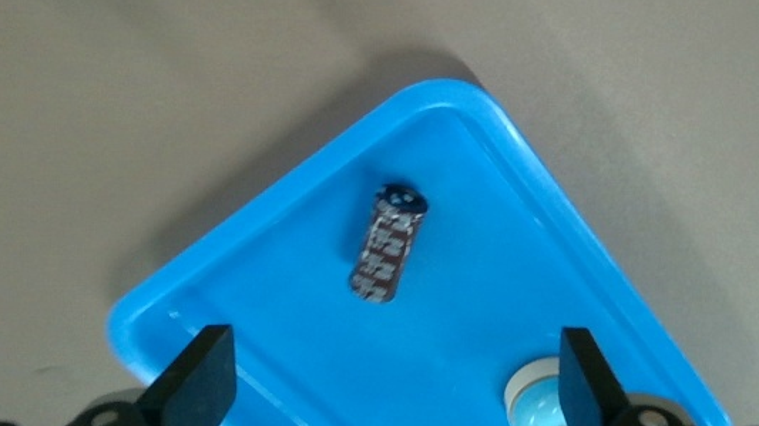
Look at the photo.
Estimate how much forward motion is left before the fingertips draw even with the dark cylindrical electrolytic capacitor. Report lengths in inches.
around 4.9 inches

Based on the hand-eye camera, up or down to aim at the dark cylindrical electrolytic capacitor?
up

